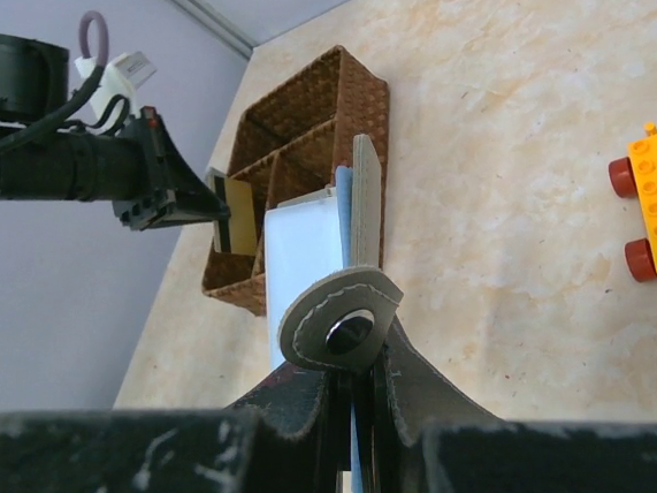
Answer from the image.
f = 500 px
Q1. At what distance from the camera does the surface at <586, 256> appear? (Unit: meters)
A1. 0.338 meters

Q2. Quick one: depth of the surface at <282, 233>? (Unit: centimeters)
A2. 22.9 centimeters

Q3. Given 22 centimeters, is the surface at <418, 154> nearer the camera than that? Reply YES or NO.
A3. NO

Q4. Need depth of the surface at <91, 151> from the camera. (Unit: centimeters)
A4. 41.8 centimeters

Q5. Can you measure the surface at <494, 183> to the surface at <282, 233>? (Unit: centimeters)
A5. 25.7 centimeters

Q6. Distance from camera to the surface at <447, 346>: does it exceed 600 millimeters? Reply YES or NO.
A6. NO

